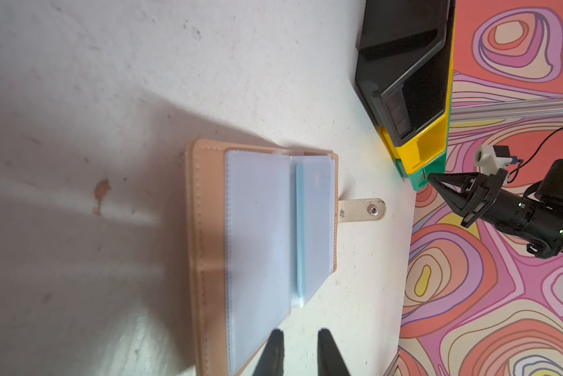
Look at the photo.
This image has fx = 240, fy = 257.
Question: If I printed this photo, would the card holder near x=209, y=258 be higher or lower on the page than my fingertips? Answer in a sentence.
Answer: The card holder near x=209, y=258 is higher in the photo.

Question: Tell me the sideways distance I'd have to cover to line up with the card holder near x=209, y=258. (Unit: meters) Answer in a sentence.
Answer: In the left-right direction, the card holder near x=209, y=258 is displaced from the claw by 0.033m to the left.

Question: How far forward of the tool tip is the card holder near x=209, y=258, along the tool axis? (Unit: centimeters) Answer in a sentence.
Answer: Ignoring sideways offset, the card holder near x=209, y=258 is ahead of the fingertips along the gripper's axis by 1.0cm.

